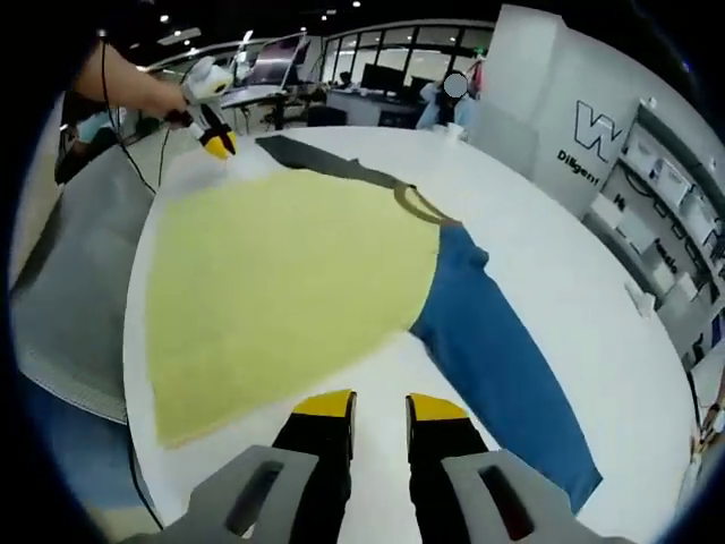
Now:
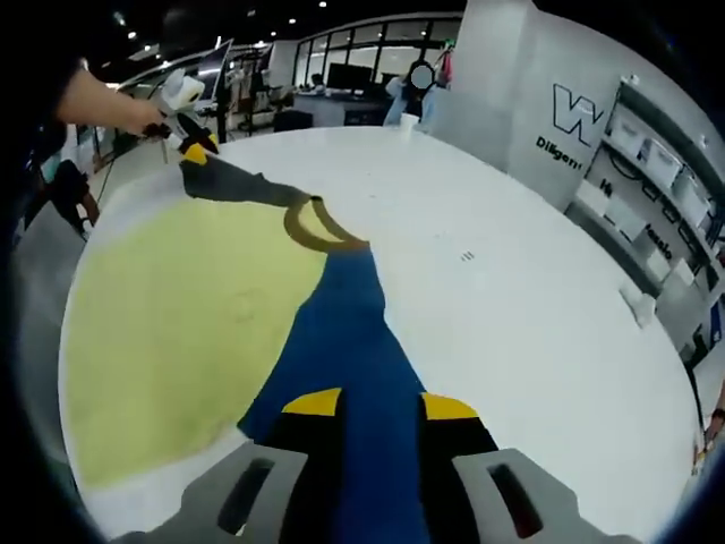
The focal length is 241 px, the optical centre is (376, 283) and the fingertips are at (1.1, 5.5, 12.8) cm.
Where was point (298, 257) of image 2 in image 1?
[419, 225]
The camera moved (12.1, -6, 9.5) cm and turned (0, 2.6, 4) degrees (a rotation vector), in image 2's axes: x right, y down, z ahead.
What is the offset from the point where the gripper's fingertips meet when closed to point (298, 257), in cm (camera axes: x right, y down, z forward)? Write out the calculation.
Match in image 1: (419, 225)
Lens distortion: small
Corrected for the turn = (419, 225) rotated by (0, -2.6, -4) degrees = (404, 223)
Shift in x = 404 - 298 = 106 px
Pixels from centre = 404 - 376 = 28 px
Depth = (focal length * move right - pixels from centre * move ahead) / shift = (241 * 12.1 - 28 * 9.5) / 106 = (2916.1 - 266) / 106 = 2650.1 / 106 = 25.0 cm
Right of the camera ~ -8.4 cm
Down from the camera ~ -2.7 cm
From the fingertips = (right, down, depth) - fingertips = (-8.4, -2.7, 25.0) - (1.1, 5.5, 12.8) = (-9.5, -8.2, 12.2) cm
Would closing now pinch that exact spot? no
